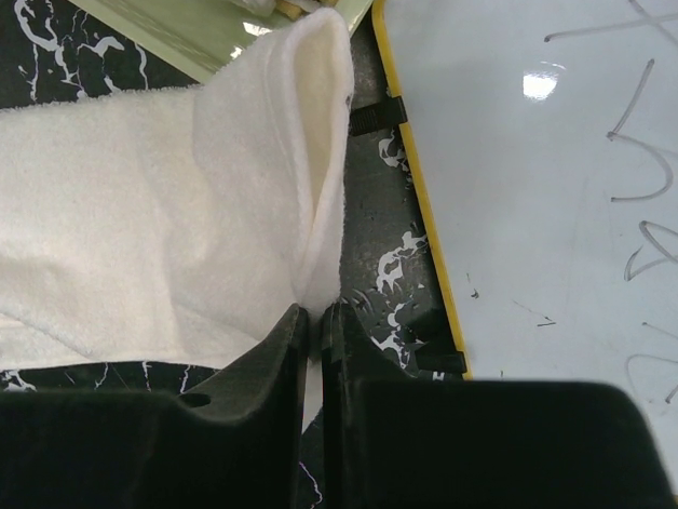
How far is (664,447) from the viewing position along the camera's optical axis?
0.24 meters

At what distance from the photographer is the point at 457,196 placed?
24.3 cm

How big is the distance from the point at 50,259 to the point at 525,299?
0.27 meters

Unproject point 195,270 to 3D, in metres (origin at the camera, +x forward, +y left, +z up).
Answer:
(0.262, 0.080, -0.009)

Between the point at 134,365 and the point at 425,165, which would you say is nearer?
the point at 425,165

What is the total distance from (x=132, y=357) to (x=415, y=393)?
0.951 feet

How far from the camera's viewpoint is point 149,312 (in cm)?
27.9

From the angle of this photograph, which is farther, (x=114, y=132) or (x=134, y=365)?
(x=134, y=365)

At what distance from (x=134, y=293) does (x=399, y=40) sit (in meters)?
0.20

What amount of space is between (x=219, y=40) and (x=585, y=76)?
0.18 meters

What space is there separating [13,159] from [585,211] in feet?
0.98

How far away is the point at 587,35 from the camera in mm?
185

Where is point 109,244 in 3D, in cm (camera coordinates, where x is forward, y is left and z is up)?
(27.2, 13.3, 0.6)

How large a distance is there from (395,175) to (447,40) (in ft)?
0.27

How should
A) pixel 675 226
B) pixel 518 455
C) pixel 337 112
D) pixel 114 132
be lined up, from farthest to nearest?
pixel 114 132 > pixel 675 226 > pixel 337 112 > pixel 518 455

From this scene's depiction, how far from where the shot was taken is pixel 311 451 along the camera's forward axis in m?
0.33

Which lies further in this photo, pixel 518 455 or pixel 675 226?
pixel 675 226

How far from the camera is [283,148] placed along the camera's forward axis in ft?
0.48

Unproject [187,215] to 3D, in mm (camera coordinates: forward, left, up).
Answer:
(262, 84, 22)

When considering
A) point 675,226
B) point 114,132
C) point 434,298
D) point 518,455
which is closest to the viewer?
point 518,455

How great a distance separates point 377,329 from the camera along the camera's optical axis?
0.998 feet

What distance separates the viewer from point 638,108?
0.612ft

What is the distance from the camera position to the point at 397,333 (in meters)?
0.30
